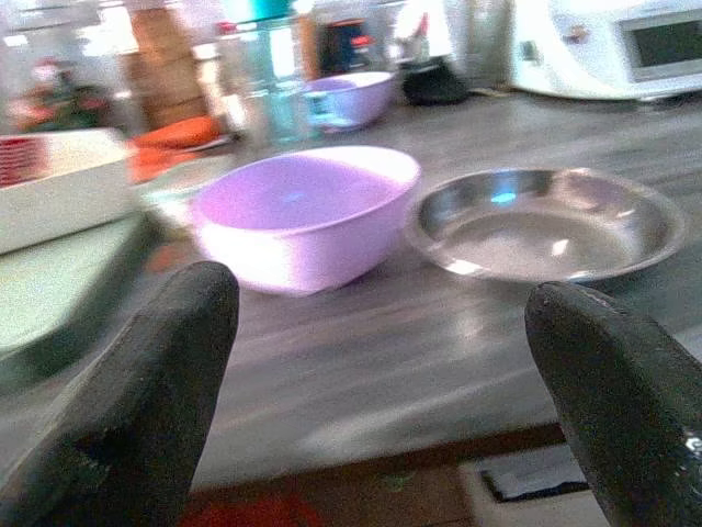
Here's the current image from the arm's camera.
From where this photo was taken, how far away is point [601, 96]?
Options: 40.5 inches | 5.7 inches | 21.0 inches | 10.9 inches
21.0 inches
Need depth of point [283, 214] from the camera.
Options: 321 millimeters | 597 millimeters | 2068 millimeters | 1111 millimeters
321 millimeters
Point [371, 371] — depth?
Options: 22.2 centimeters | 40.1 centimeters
22.2 centimeters
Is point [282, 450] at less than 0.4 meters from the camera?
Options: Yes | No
Yes
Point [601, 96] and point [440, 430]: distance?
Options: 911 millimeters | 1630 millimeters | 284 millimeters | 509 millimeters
509 millimeters
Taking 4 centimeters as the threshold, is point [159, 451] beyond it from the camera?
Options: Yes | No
Yes
